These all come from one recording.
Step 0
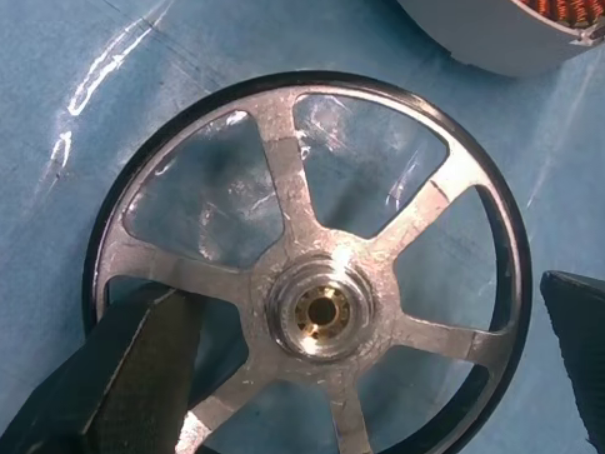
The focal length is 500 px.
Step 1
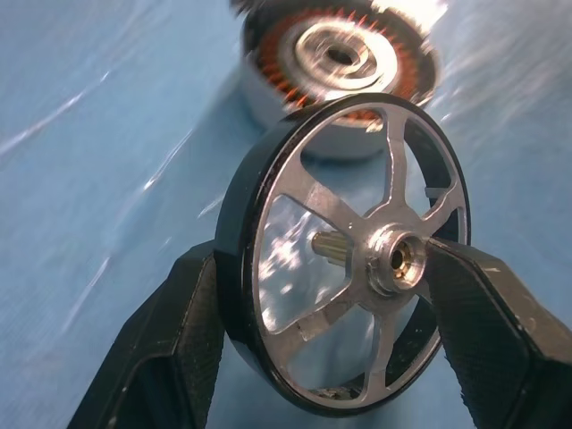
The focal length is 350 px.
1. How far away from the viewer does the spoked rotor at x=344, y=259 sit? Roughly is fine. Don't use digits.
Ten centimetres
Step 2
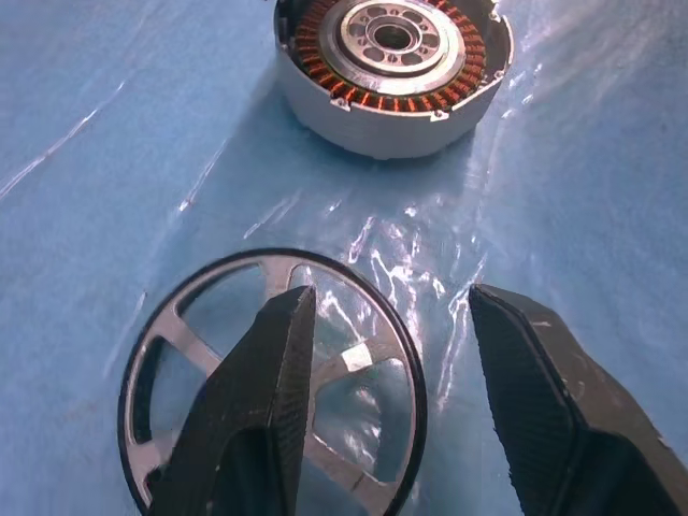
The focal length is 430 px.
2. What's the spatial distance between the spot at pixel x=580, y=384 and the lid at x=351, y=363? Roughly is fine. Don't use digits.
Eight centimetres
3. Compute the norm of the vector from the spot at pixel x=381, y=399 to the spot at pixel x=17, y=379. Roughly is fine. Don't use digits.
Twelve centimetres
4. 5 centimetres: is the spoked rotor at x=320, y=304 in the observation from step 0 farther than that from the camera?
Yep
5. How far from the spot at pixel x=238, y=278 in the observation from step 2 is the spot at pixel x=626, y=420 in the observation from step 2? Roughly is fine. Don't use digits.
Twelve centimetres
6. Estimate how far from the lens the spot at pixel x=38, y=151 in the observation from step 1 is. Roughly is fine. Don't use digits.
Sixteen centimetres
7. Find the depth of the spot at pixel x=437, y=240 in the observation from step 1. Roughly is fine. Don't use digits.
Ten centimetres
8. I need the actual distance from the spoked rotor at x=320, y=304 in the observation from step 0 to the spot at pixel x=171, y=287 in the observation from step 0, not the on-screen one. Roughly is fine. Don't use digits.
Three centimetres
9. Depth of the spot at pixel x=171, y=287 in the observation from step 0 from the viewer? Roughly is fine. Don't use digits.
Nine centimetres
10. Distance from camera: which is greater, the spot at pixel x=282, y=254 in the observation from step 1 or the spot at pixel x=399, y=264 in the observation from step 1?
The spot at pixel x=282, y=254 in the observation from step 1
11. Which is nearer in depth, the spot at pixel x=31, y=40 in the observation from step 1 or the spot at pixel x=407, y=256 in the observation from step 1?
The spot at pixel x=407, y=256 in the observation from step 1
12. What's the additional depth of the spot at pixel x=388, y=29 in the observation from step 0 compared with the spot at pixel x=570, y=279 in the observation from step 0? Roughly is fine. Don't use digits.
Four centimetres
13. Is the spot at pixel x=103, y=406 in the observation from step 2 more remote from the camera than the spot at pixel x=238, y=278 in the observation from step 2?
Nope
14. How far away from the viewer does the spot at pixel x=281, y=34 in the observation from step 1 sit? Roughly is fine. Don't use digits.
Seventeen centimetres
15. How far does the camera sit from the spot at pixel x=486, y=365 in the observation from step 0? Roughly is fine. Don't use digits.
Nine centimetres
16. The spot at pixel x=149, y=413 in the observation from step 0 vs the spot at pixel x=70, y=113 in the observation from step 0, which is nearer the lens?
The spot at pixel x=149, y=413 in the observation from step 0
